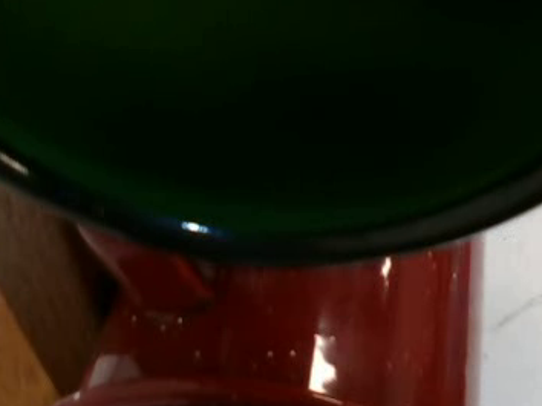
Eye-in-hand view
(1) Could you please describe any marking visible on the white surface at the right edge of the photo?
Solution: It has a faint grey streak running diagonally across it.
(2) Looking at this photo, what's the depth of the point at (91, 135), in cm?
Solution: around 11.3cm
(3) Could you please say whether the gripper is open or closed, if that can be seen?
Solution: That can't be told from this photo, as no gripper fingers or jaws can be clearly made out.
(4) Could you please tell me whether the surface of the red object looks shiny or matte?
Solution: Shiny
